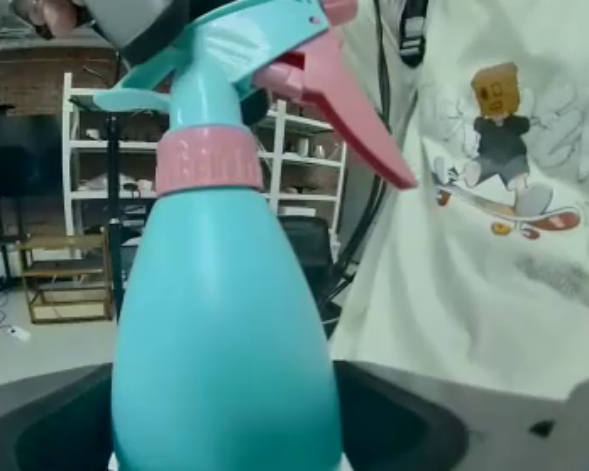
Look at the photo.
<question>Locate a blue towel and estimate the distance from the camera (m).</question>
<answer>I can't answer that: there isn't a blue towel in the photo.</answer>
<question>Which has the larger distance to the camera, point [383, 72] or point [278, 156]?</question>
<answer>I'd go with point [278, 156].</answer>
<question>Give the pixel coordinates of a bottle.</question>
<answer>[227, 400]</answer>
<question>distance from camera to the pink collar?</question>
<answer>Depth: 0.06 m.</answer>
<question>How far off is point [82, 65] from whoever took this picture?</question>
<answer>Point [82, 65] sits about 1.68 m away.</answer>
